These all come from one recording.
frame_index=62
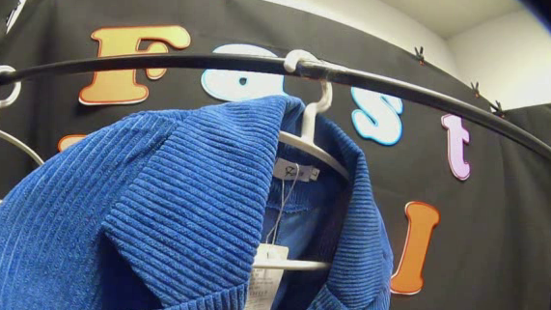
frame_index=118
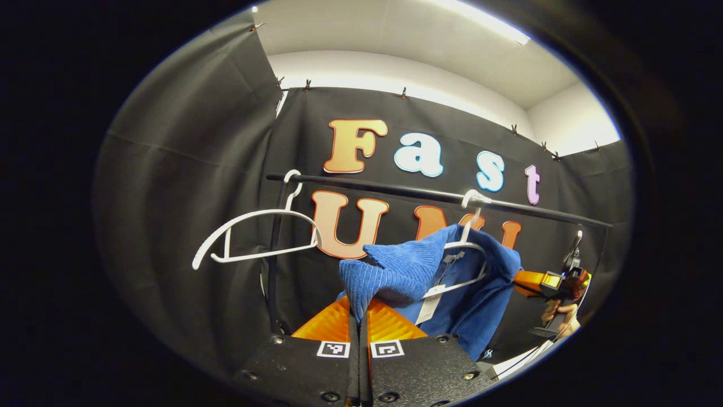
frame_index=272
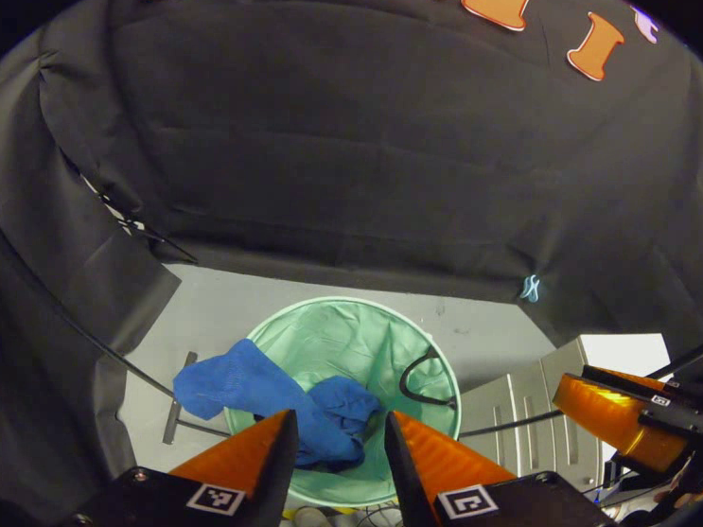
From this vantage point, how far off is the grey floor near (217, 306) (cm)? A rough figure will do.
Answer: Its depth is about 83 cm.
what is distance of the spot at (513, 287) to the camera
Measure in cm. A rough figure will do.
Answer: Maybe 108 cm.
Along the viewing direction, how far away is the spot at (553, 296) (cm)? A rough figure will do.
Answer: Somewhere near 102 cm.
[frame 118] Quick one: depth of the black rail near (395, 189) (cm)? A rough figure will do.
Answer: It's about 27 cm away.
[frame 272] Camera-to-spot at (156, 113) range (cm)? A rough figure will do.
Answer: Maybe 45 cm.
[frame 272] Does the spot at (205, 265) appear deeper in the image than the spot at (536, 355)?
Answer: no
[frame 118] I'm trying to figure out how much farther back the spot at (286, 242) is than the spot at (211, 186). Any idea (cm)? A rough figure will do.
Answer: Just about 30 cm.
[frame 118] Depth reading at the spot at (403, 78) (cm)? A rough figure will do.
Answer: 87 cm.
